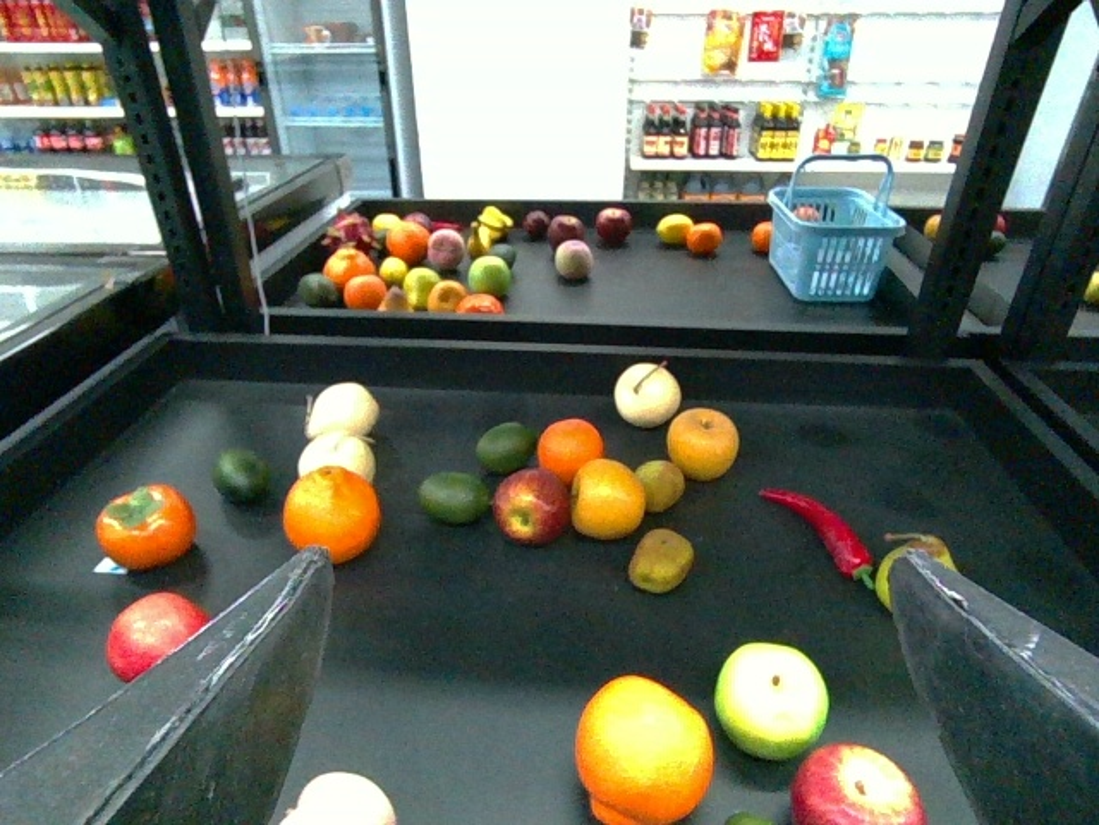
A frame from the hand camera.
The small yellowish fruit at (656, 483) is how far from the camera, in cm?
77.8 cm
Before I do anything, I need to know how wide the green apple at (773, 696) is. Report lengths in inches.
3.3 in
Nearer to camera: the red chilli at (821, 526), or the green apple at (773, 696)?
the green apple
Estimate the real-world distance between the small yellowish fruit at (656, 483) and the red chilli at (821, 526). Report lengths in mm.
182 mm
